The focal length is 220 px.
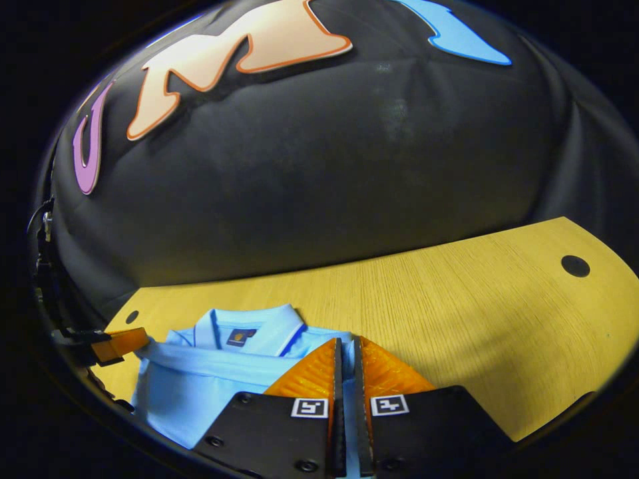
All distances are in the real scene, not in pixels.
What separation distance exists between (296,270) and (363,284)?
4.51 inches

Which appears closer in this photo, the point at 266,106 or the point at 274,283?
the point at 266,106

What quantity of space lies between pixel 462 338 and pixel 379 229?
183 mm

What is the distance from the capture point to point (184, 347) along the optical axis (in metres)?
0.197

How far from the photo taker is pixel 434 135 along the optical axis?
198mm

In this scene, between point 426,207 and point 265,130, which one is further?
point 426,207

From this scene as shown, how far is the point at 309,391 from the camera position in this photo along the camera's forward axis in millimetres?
76

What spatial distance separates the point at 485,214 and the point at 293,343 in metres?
0.321

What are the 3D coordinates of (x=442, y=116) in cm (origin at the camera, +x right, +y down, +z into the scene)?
(14.0, -17.1, 18.3)

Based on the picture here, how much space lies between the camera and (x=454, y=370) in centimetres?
11.3

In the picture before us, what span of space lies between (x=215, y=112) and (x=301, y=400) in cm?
32.0

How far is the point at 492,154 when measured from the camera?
7.65 inches

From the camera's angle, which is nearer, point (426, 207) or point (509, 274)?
point (509, 274)

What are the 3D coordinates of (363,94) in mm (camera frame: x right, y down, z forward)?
(42, -188, 184)

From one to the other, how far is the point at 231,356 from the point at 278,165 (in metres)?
0.247

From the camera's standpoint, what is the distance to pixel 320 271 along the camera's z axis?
305 millimetres

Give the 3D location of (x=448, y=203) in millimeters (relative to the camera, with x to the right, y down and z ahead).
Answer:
(169, -56, 241)

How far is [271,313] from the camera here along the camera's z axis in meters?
0.236

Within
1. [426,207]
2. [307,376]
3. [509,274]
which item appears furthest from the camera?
[426,207]

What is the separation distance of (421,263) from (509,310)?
13.6 cm

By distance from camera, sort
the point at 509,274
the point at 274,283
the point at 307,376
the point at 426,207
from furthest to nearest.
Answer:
the point at 274,283
the point at 426,207
the point at 509,274
the point at 307,376

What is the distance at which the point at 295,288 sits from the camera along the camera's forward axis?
286mm

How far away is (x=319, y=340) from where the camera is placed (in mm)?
190
